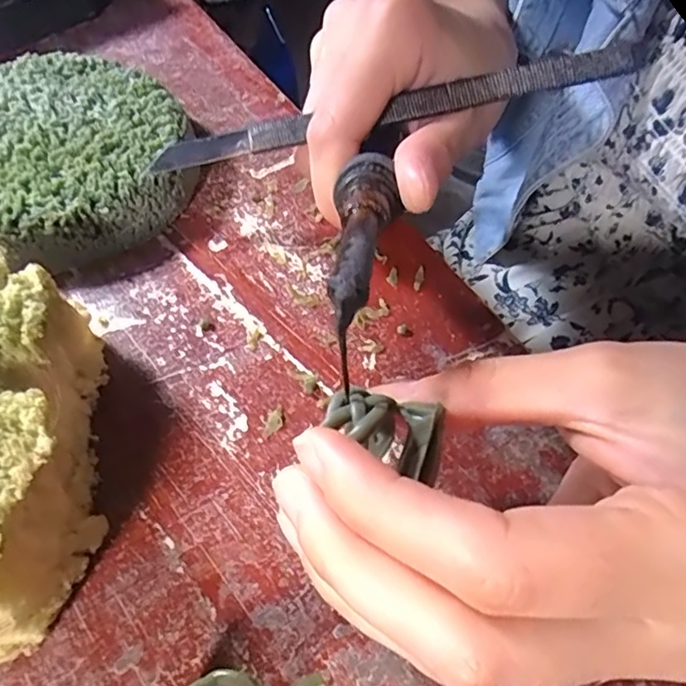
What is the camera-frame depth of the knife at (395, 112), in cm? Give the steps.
Opposite edges: (153, 162), (646, 51)
Real span across the line of sight ≈ 16.7 cm
Apparent span = √((646 − 153)² + (162 − 51)²) = 505 px
Focal length ≈ 550 px
Depth = focal length × real span / apparent span = 550 × 16.7 / 505 = 18.2 cm
